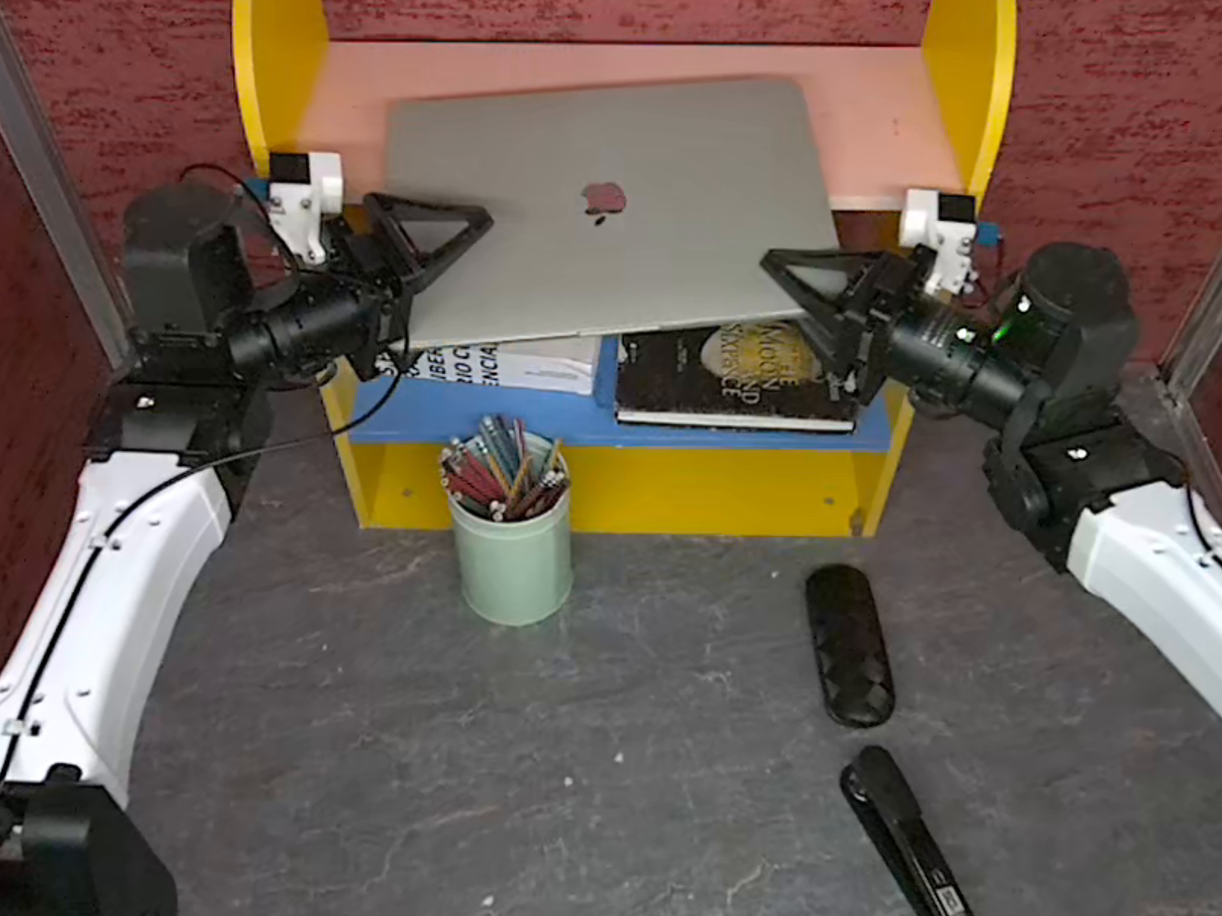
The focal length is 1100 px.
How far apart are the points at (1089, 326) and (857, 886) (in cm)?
50.8
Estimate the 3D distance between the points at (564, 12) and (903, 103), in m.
0.303
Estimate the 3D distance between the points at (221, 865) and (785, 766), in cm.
47.0
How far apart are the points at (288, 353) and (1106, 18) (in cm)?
76.5
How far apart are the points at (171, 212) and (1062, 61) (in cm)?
78.5
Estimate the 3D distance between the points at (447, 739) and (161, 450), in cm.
47.2
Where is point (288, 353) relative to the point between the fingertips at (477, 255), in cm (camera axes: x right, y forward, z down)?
-10.2, -8.0, 7.4
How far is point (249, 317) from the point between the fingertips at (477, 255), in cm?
16.2
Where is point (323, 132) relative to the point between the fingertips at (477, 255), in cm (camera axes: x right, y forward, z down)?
-12.8, 9.7, -11.1
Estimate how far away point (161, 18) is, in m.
0.954
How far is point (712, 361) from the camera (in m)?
1.019
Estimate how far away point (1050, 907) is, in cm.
86.7
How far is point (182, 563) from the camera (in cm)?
54.4
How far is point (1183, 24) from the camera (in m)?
0.957
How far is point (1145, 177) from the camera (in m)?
1.086
